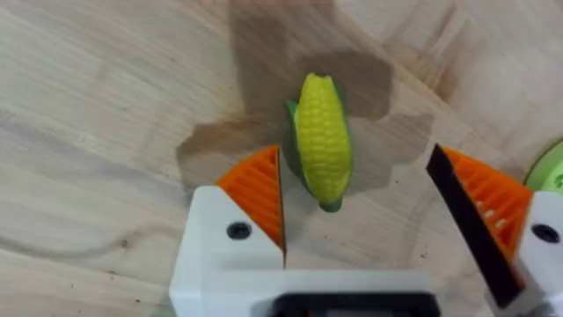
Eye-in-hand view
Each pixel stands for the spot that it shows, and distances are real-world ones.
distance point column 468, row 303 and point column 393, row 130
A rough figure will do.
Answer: 0.24 meters
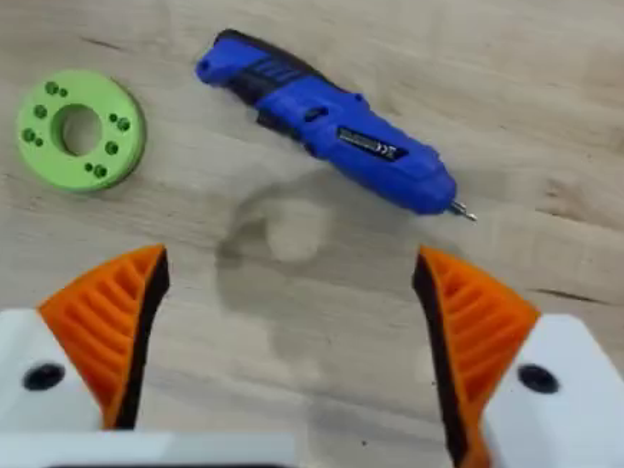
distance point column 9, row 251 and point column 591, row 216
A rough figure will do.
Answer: 0.45 meters
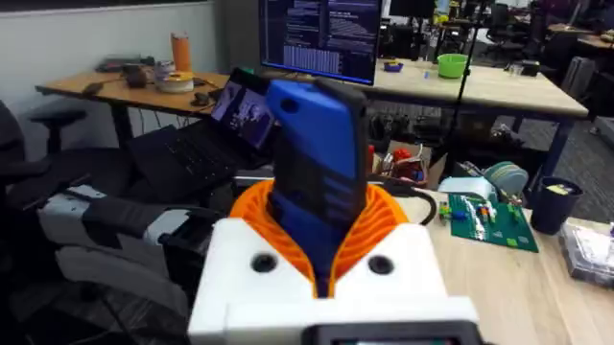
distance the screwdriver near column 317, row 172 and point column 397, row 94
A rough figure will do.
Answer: 1.93 meters
